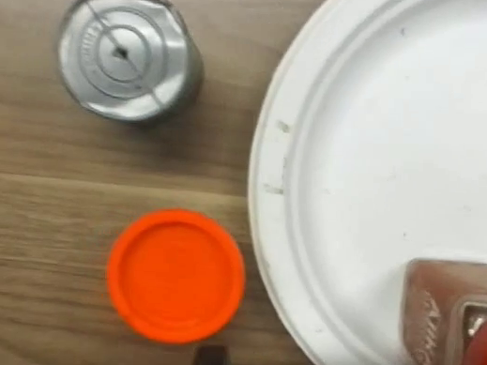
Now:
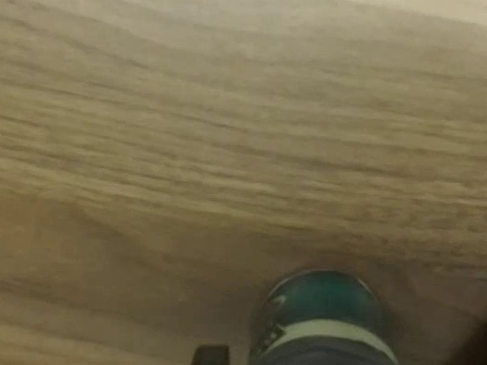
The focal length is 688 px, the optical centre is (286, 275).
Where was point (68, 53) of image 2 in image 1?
out of view
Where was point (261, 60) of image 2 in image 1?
out of view
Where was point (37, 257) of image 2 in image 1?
out of view
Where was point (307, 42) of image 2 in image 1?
out of view
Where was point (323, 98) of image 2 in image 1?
out of view
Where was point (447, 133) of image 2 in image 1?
out of view
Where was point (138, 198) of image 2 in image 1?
out of view
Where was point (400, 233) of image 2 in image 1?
out of view
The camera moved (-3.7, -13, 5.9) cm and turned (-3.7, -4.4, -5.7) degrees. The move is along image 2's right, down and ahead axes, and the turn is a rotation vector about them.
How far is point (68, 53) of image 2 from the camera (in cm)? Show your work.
Match in image 1: out of view, so can't triangulate
Depth by eye ≈ 20.9 cm
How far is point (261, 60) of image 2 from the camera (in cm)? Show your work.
Match in image 1: out of view, so can't triangulate
Depth by eye ≈ 20.7 cm
